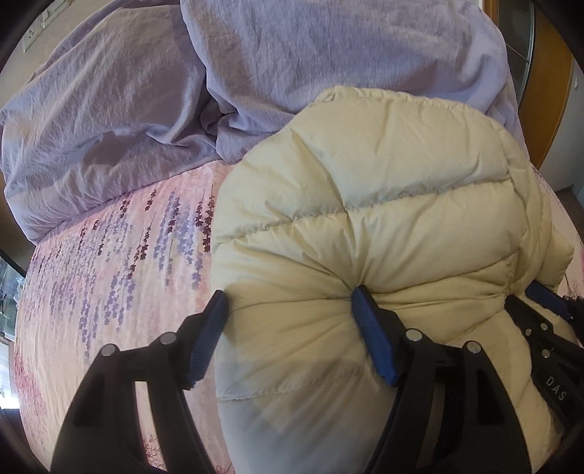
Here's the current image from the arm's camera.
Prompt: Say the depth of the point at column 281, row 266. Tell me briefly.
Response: About 11.0 cm from the camera.

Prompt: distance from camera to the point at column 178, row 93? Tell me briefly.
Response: The point at column 178, row 93 sits about 21.4 cm away.

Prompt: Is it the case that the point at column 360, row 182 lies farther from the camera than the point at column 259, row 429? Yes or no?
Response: yes

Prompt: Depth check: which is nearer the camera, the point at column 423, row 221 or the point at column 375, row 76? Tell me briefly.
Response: The point at column 423, row 221, by the look of it.

